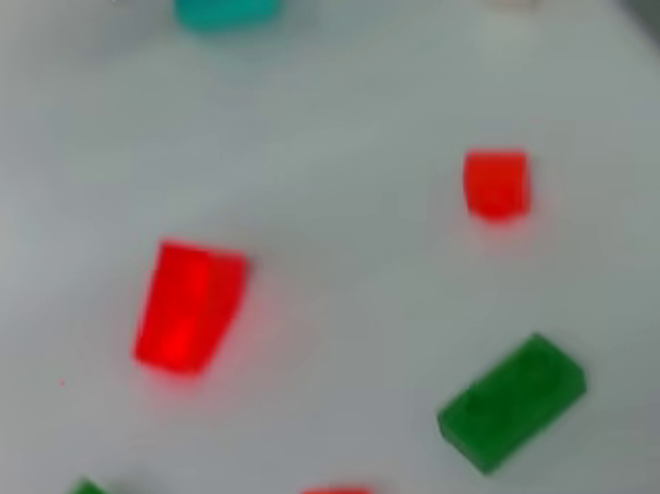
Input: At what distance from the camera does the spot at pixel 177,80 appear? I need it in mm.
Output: It's about 387 mm away.
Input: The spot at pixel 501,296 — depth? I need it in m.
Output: The camera is 0.313 m from the spot at pixel 501,296.
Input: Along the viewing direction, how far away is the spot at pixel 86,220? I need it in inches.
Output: Looks like 14.1 in.
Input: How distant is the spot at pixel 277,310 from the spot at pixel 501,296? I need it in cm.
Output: Looks like 5.7 cm.
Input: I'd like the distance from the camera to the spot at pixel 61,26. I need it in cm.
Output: Looks like 41.6 cm.
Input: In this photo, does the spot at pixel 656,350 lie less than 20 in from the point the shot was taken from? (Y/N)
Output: Y
